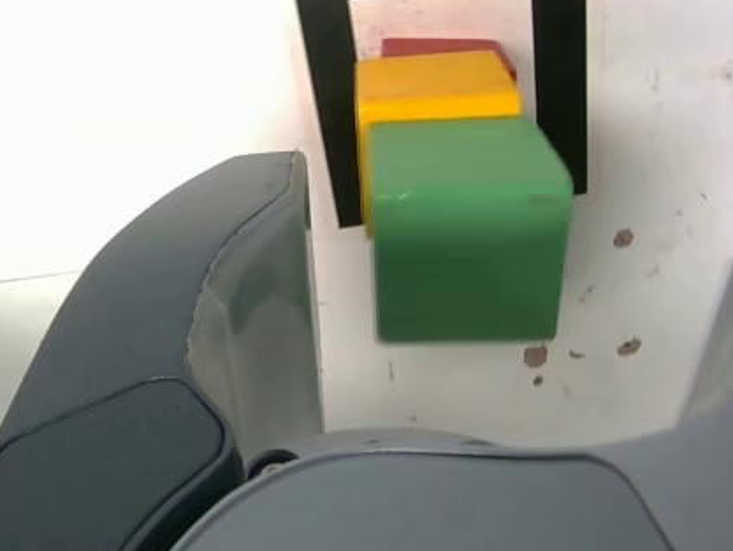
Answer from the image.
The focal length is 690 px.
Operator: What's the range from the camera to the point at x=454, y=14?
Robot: ~23.5cm
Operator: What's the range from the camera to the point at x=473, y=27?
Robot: ~23.8cm
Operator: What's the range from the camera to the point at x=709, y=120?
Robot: ~25.9cm
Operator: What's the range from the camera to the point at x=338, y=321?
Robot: ~30.4cm
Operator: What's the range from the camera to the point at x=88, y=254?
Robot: ~28.4cm
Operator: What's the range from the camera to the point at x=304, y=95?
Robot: ~24.9cm
